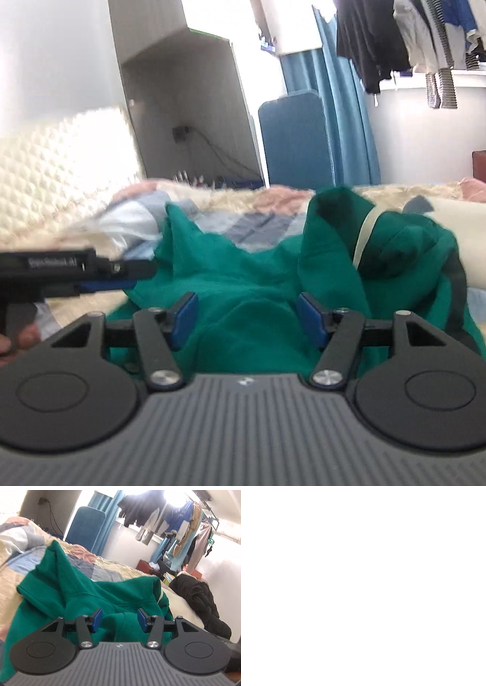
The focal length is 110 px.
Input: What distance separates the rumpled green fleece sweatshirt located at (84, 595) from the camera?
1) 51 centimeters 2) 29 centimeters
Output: 2
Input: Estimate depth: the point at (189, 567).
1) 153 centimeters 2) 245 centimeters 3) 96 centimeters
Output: 1
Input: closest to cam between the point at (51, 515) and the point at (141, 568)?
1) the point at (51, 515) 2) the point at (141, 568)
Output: 1
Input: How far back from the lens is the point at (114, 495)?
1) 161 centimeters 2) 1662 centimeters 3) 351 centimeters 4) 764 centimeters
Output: 1
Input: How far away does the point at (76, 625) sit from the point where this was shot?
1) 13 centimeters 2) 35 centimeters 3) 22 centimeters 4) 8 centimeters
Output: 4
